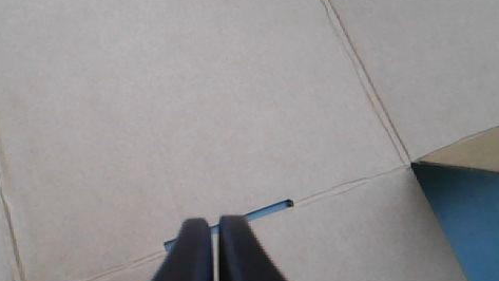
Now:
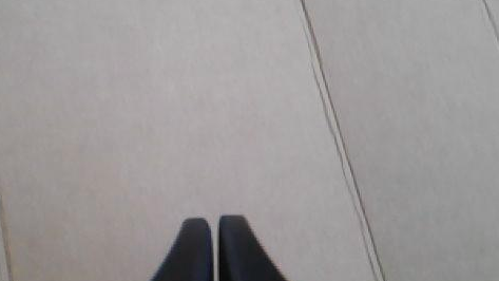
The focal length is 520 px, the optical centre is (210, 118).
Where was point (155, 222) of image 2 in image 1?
[139, 70]
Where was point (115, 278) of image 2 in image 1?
[103, 124]
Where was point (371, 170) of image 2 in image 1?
[360, 9]
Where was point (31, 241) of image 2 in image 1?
[13, 94]
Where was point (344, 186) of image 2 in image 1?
[333, 26]
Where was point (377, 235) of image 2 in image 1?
[373, 69]
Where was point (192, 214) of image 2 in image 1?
[176, 61]
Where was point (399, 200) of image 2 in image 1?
[392, 35]
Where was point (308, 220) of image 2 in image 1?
[298, 59]
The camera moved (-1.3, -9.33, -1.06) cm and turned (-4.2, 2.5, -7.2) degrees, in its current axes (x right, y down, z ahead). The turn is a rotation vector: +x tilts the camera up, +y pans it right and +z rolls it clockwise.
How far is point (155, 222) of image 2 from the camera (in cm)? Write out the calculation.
Match in image 1: (139, 70)
Lens distortion: small
With the camera's turn undone = (139, 70) rotated by (4.2, -2.5, 7.2) degrees = (124, 21)
Disparity in y = 21 − 222 = -201 px
Pixels from centre = 21 − 118 = -97 px
Depth = (focal length × move down − pixels from centre × move ahead) ÷ disparity = (520 × (-9.33) − (-97) × (-1.06)) ÷ (-201) = (-4851.6 − 102.82) ÷ (-201) = -4954.42 ÷ (-201) = 24.6 cm
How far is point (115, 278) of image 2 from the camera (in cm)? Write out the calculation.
Match in image 1: (103, 124)
Lens distortion: small
With the camera's turn undone = (103, 124) rotated by (4.2, -2.5, 7.2) degrees = (81, 71)
Disparity in y = 71 − 278 = -207 px
Pixels from centre = 71 − 118 = -47 px
Depth = (focal length × move down − pixels from centre × move ahead) ÷ disparity = (520 × (-9.33) − (-47) × (-1.06)) ÷ (-207) = (-4851.6 − 49.82) ÷ (-207) = -4901.42 ÷ (-207) = 23.7 cm
